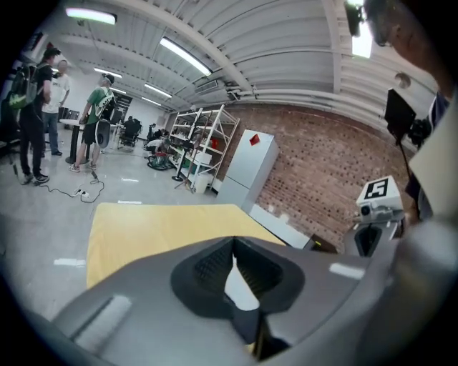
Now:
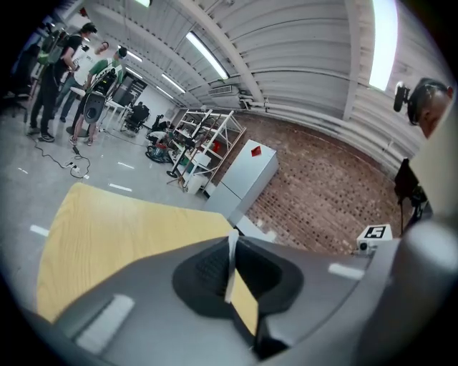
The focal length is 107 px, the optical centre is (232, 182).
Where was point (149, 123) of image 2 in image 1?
[143, 134]
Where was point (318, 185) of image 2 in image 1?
[321, 162]
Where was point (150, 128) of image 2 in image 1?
[145, 139]
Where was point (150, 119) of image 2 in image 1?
[143, 130]
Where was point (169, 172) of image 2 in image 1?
[174, 177]
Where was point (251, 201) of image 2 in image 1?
[259, 189]
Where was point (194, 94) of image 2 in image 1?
[180, 96]
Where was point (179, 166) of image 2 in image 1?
[182, 170]
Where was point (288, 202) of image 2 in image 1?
[295, 183]
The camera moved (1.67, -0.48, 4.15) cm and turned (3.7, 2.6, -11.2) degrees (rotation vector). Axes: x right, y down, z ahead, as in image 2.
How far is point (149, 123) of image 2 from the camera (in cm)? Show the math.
In image 1: (143, 134)
Lens distortion: too large to triangulate
Depth ≈ 424.8 cm
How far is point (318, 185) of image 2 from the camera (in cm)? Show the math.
In image 1: (321, 162)
Lens distortion: too large to triangulate
Depth ≈ 146.0 cm
